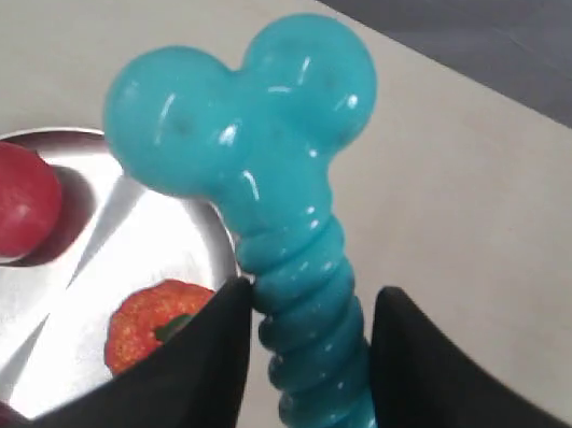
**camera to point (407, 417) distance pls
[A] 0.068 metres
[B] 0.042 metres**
[A] 0.068 metres

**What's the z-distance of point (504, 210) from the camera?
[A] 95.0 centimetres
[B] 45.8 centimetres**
[B] 45.8 centimetres

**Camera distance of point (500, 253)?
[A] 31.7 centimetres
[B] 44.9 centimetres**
[B] 44.9 centimetres

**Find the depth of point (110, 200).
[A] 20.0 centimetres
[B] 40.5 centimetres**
[B] 40.5 centimetres

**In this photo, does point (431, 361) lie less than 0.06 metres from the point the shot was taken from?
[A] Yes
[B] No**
[B] No

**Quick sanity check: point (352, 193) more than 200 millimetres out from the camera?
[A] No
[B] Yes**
[B] Yes

